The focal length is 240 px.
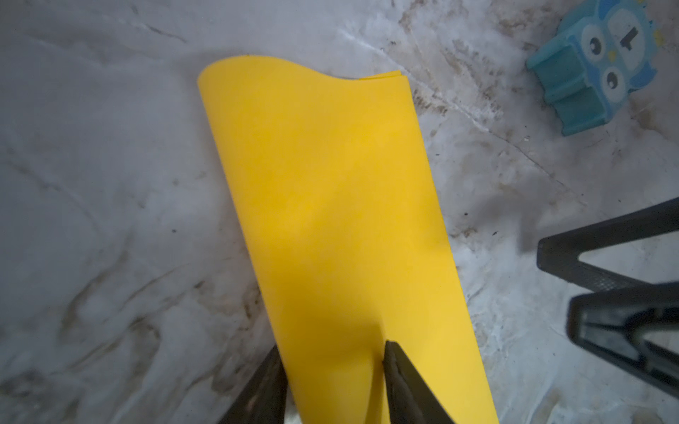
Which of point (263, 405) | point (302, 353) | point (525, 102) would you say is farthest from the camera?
point (525, 102)

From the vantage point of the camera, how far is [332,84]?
0.10 metres

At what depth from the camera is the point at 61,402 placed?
3.13 inches

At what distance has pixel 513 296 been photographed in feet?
0.42

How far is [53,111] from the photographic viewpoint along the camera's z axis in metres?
0.08

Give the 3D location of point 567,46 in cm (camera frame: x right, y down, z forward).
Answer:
(11.4, -8.1, 11.7)

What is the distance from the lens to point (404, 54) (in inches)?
4.44

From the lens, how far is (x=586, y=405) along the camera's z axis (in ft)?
0.46

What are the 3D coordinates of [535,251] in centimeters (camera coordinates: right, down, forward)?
(11.1, 1.5, 13.1)

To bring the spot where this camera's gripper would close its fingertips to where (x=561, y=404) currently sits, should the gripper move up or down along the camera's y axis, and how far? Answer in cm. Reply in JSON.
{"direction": "down", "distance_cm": 4.5}

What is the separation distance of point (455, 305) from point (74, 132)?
0.17 metres

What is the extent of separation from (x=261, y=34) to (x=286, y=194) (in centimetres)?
6.3

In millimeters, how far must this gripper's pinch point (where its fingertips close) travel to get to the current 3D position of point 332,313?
17

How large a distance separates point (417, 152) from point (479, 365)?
104 millimetres

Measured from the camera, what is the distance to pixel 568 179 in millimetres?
138

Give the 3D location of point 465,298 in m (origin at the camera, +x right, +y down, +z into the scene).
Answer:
(0.066, 0.035, 0.120)

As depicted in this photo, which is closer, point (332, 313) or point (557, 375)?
point (332, 313)

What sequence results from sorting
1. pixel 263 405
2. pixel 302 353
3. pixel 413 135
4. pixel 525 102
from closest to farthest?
pixel 263 405
pixel 302 353
pixel 413 135
pixel 525 102

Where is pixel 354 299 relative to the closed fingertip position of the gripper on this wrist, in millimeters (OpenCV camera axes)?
(9, -21, 4)

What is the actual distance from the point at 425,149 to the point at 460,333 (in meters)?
0.09

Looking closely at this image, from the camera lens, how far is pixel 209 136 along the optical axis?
0.301 feet

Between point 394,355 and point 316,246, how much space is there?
46 millimetres

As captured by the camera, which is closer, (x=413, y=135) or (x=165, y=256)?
(x=165, y=256)

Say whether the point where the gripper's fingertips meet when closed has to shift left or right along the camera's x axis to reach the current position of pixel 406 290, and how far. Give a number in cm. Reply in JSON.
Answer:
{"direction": "right", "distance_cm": 3.3}

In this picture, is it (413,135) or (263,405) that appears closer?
(263,405)

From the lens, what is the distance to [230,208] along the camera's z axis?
0.306 feet

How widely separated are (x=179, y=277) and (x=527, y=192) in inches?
6.78
